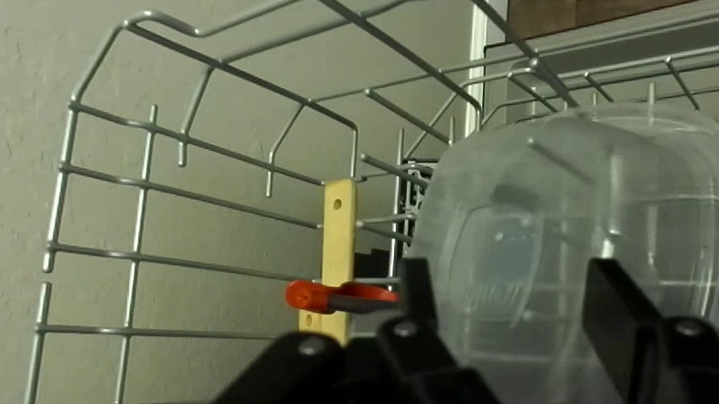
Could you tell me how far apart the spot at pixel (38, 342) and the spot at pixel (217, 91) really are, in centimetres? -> Roughly 25.9cm
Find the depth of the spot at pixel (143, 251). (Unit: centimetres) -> Roughly 45.3cm
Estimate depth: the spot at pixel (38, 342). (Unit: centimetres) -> Roughly 29.6cm
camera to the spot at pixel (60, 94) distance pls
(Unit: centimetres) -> Roughly 43.3cm
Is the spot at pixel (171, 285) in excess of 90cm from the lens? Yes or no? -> No
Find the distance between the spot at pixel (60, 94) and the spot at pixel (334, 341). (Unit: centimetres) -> Roughly 37.7cm
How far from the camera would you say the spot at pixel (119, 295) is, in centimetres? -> Roughly 44.5cm
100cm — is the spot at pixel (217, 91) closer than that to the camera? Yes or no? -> Yes
